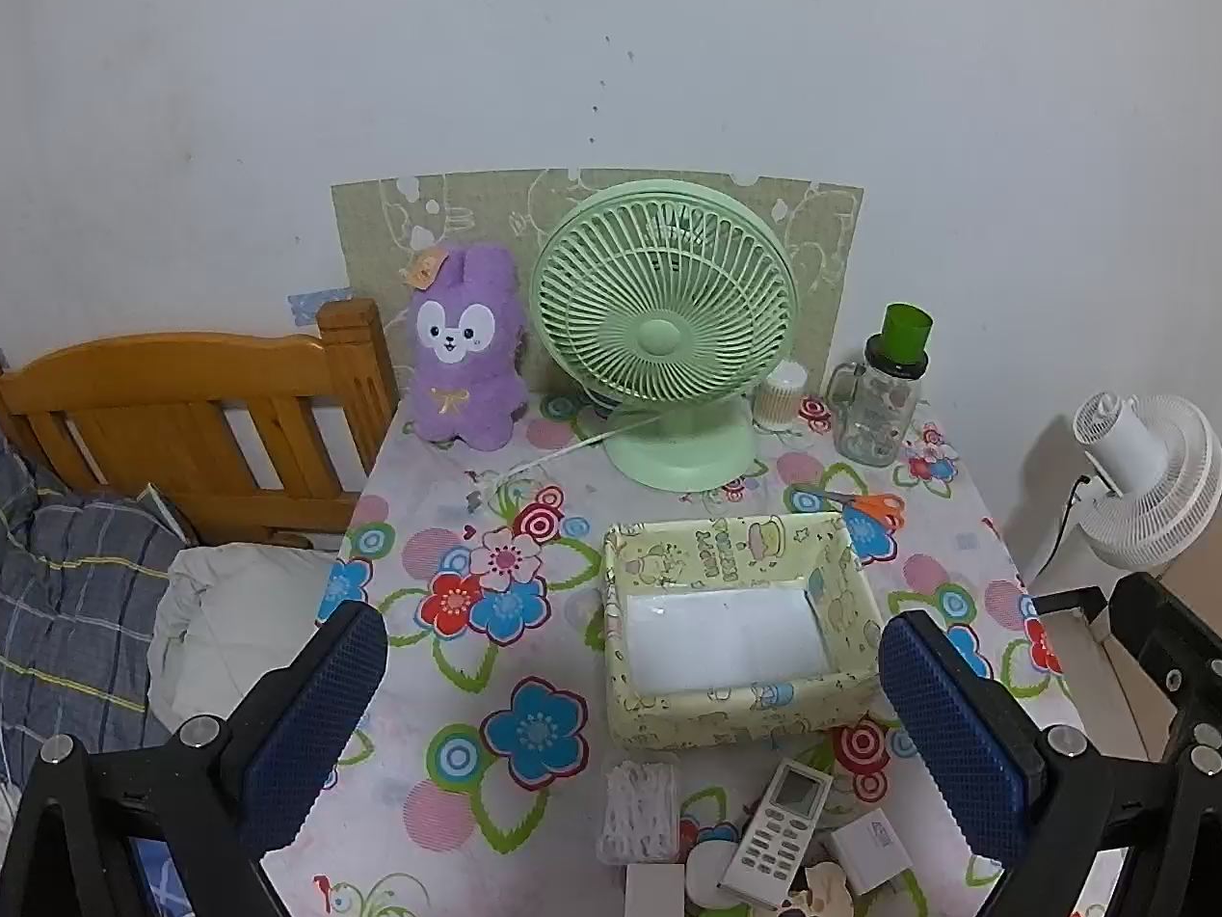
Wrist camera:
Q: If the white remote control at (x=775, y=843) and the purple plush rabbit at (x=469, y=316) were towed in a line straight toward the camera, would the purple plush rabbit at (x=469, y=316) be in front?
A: no
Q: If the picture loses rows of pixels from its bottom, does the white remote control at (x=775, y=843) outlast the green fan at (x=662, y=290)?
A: no
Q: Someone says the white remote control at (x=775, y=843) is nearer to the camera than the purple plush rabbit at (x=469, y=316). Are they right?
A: yes
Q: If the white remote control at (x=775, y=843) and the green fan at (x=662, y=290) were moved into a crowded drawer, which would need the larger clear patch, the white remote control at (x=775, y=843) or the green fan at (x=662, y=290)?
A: the green fan
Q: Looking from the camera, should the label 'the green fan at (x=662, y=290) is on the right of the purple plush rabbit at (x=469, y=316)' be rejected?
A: no
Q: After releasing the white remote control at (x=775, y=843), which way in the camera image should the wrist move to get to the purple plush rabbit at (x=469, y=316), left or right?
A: left
